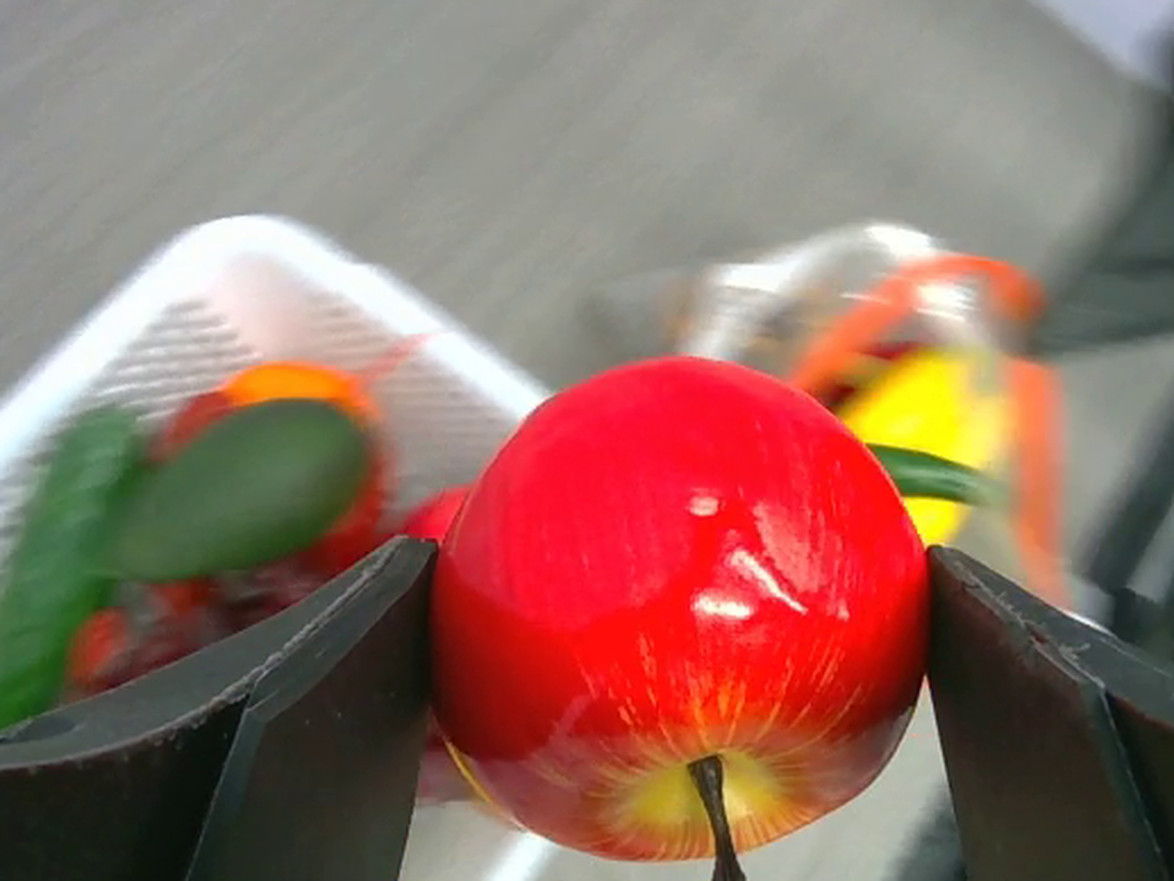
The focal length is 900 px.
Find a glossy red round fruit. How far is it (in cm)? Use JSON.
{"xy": [682, 582], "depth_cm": 10.7}
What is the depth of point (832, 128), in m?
0.56
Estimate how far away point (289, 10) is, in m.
0.51
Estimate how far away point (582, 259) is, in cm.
50.7
